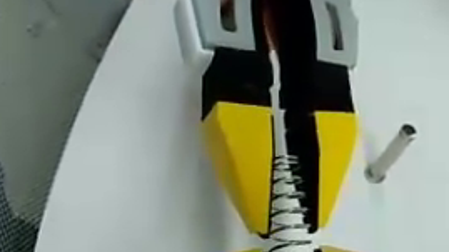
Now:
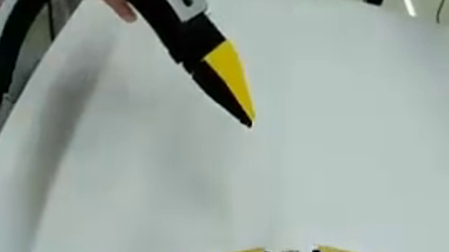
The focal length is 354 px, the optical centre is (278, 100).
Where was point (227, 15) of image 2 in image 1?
out of view
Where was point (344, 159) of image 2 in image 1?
[410, 70]
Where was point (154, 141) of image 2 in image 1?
hidden
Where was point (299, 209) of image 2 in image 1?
[387, 101]
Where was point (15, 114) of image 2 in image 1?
[118, 37]
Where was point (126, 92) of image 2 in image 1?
hidden
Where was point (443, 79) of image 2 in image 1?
out of view
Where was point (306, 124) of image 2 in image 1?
[376, 45]
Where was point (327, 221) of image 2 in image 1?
[410, 111]
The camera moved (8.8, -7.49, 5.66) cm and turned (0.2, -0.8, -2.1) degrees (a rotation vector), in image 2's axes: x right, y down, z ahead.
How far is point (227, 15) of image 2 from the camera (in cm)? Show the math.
Same point in image 1: out of view, so can't triangulate
Depth ≈ 39.0 cm
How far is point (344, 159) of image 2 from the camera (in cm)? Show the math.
Same point in image 1: (410, 70)
Lens distortion: too large to triangulate
Depth ≈ 29.3 cm
